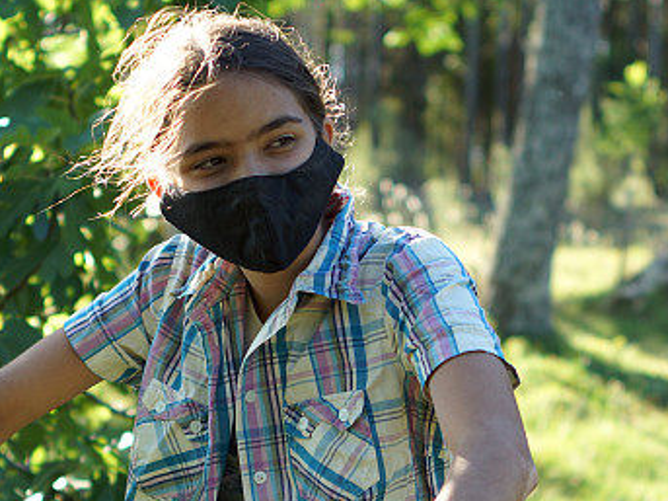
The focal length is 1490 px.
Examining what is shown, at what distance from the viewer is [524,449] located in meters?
2.05

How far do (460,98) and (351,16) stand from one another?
4234mm

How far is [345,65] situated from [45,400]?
2799 cm

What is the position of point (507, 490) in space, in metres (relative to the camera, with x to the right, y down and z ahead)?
(0.23, 0.32, 1.99)

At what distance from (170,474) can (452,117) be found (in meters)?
32.4

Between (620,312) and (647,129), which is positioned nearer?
(620,312)

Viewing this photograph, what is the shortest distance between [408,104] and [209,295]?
29.5 m

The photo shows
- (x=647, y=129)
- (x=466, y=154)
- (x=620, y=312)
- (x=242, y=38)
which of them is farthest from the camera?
(x=466, y=154)

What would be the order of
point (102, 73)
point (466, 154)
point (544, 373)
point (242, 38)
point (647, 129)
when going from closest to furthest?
point (242, 38)
point (102, 73)
point (544, 373)
point (647, 129)
point (466, 154)

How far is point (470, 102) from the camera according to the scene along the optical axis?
27.4 metres

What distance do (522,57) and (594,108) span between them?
545 cm

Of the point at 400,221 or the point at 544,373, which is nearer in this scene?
the point at 544,373

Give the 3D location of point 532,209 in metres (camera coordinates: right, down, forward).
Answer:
(1.43, -0.29, 10.77)

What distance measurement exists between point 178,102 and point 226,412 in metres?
0.51

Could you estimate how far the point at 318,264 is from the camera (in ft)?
7.51

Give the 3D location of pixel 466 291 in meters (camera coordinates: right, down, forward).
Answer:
(0.20, 0.06, 2.20)

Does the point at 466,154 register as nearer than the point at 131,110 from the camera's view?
No

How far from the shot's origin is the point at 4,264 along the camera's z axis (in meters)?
3.51

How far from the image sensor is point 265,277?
239 centimetres

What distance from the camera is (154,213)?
3.66m

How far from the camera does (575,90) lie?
34.8 ft

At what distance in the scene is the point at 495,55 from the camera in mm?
34025

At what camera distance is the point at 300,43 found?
101 inches
